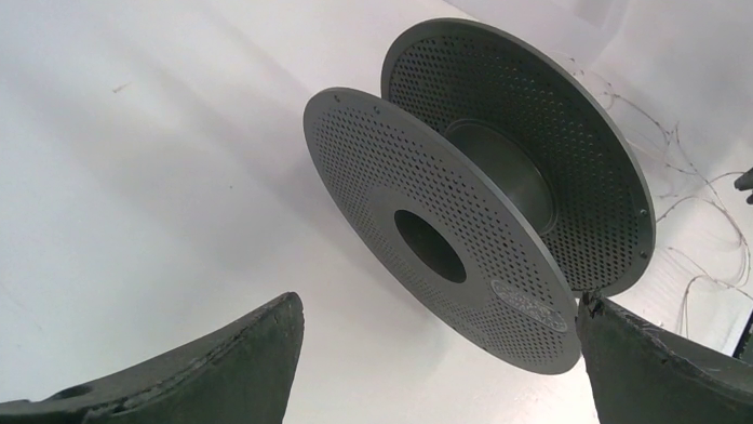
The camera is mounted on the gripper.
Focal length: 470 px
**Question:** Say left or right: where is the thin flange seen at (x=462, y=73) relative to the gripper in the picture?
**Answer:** Right.

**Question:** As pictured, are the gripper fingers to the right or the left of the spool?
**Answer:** Left.

